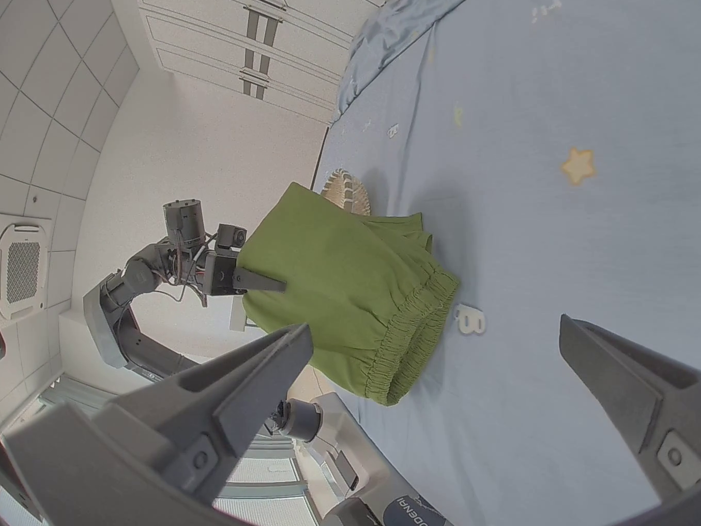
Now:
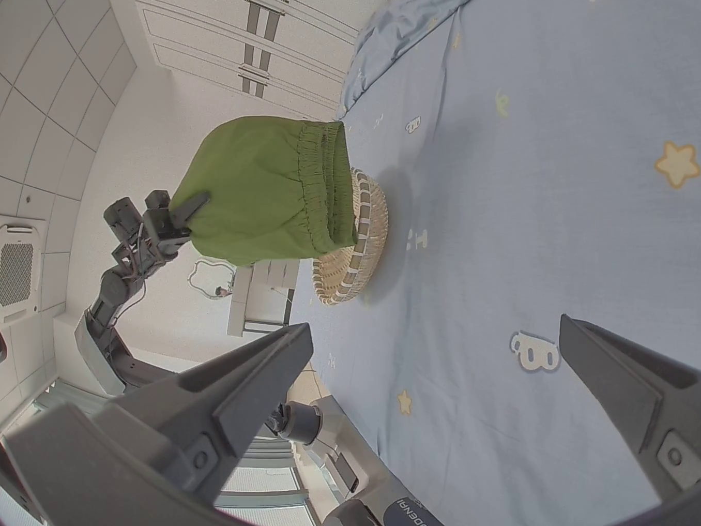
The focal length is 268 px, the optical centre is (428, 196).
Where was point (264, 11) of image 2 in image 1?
[263, 18]
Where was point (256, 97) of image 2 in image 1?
[257, 99]
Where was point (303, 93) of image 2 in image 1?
[302, 95]
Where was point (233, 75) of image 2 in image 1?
[234, 78]
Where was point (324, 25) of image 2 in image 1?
[320, 31]
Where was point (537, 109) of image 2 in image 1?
[482, 120]
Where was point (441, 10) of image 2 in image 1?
[420, 24]
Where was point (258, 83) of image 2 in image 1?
[259, 85]
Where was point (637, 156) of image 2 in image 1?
[548, 160]
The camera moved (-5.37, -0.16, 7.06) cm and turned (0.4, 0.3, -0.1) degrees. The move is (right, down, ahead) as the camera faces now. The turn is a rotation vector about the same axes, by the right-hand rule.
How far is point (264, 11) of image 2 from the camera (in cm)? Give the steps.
Same point in image 1: (263, 18)
Lens distortion: too large to triangulate
Depth by eye ~ 113.9 cm
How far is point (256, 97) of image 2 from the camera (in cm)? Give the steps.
Same point in image 1: (257, 99)
Lens distortion: too large to triangulate
Depth by eye ~ 199.6 cm
